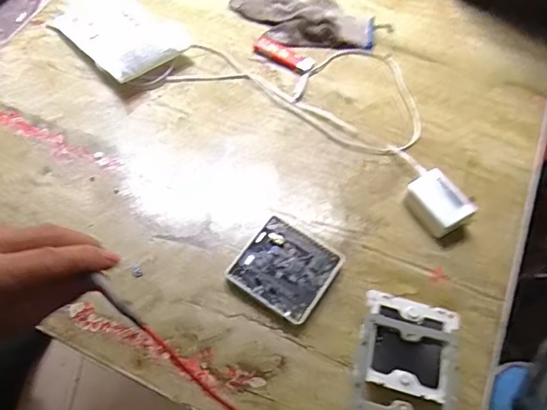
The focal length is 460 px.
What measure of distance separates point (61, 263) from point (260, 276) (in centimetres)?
19.7

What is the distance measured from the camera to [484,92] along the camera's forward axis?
619mm

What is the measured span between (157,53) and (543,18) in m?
0.574

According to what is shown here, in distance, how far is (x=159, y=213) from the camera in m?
0.477

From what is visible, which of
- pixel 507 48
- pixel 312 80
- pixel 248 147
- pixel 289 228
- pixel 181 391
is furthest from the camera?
pixel 507 48

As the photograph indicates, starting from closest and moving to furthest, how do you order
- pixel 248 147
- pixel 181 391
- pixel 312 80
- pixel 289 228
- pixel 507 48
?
pixel 181 391 < pixel 289 228 < pixel 248 147 < pixel 312 80 < pixel 507 48

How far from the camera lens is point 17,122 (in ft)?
1.706

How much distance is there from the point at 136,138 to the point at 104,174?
5.9cm

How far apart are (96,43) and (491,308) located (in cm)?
55.3

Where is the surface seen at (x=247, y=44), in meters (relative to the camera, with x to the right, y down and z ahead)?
(-0.038, -0.212, 0.623)

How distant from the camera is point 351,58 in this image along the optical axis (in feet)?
2.055

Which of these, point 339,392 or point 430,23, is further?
point 430,23

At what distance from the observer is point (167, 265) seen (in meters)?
0.444

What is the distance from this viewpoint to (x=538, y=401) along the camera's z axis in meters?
0.394

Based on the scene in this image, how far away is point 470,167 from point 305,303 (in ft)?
0.883

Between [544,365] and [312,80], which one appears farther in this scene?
[312,80]

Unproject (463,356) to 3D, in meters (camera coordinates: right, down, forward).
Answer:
(0.174, 0.141, 0.431)

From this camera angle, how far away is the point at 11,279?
0.282 meters

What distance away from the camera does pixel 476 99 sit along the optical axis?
611 millimetres

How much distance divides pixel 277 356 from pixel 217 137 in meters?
0.263

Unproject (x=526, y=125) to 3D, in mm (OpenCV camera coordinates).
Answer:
(305, -95, 596)

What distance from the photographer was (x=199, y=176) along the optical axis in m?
0.508

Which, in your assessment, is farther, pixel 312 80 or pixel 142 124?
pixel 312 80
